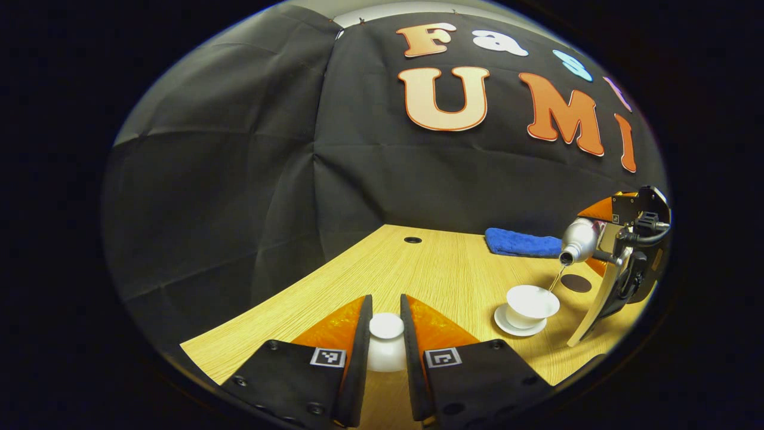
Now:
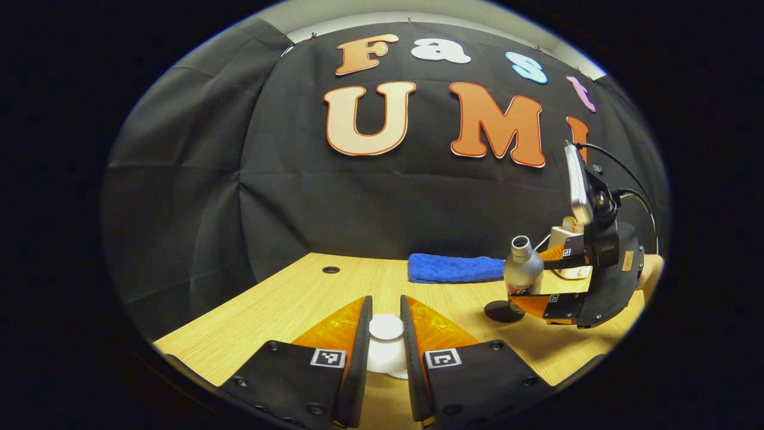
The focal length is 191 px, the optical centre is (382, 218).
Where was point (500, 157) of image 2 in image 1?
[568, 143]
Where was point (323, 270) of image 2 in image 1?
[405, 240]
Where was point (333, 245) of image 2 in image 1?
[412, 216]
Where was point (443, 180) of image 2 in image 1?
[520, 159]
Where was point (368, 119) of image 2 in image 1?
[448, 98]
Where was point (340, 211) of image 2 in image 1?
[423, 183]
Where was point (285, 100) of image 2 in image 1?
[356, 76]
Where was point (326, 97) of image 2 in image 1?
[400, 75]
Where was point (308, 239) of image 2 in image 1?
[386, 210]
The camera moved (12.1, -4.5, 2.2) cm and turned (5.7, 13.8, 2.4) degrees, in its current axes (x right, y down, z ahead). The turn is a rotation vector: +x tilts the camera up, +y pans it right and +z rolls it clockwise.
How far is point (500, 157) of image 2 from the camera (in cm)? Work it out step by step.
Same point in image 1: (568, 143)
Lens distortion: too large to triangulate
Estimated depth ≈ 50.1 cm
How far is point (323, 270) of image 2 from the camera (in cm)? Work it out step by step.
Same point in image 1: (405, 240)
Lens distortion: too large to triangulate
Estimated depth ≈ 55.7 cm
